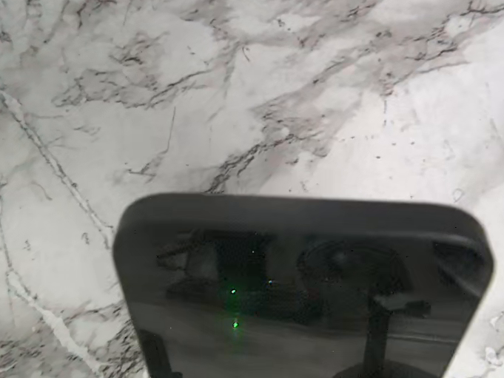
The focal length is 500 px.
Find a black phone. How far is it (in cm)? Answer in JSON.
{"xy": [298, 326], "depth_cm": 10.0}
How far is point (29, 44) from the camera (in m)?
0.279
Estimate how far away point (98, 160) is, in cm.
26.7
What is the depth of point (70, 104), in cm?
27.3
